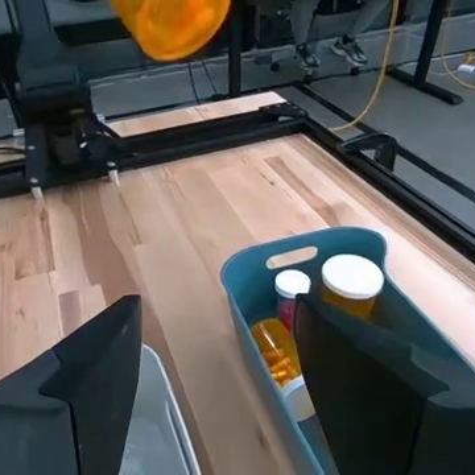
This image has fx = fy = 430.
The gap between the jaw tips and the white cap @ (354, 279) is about 25.1 cm.
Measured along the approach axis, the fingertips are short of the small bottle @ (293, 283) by 20.5 cm.
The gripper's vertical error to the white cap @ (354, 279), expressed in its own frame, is 9.0 cm down.
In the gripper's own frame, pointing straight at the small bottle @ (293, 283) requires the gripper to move down.
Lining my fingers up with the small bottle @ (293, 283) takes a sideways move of 7.5 cm to the right.
